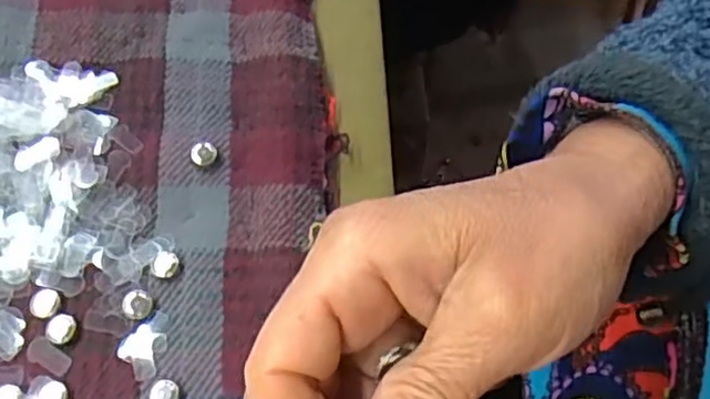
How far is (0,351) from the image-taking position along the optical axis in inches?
10.40

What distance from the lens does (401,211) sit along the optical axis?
0.189 m

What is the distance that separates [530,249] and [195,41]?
211 millimetres

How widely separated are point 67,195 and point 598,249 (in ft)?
0.676

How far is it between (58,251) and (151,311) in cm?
4.6

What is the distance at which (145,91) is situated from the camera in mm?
320

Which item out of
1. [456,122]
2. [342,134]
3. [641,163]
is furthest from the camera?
[456,122]

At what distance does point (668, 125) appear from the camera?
0.750 feet

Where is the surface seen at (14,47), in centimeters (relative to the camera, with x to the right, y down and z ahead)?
(-15.5, -6.9, 32.8)

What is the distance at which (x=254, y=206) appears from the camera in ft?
0.972

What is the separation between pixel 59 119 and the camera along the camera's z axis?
1.013 ft

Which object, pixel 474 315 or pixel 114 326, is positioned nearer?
pixel 474 315

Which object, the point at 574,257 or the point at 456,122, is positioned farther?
the point at 456,122

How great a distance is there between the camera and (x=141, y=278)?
10.94 inches

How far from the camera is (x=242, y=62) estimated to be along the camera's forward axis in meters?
0.332

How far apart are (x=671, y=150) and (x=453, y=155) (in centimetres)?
96.7

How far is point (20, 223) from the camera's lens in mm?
284

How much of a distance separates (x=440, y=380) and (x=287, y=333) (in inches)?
1.55

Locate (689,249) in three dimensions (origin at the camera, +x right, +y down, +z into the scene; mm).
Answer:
(107, 16, 235)

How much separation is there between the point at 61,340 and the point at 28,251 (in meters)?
0.040

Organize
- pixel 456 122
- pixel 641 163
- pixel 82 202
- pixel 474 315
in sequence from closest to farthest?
1. pixel 474 315
2. pixel 641 163
3. pixel 82 202
4. pixel 456 122

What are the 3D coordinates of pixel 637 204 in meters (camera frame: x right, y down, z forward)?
(0.080, 0.001, 0.209)
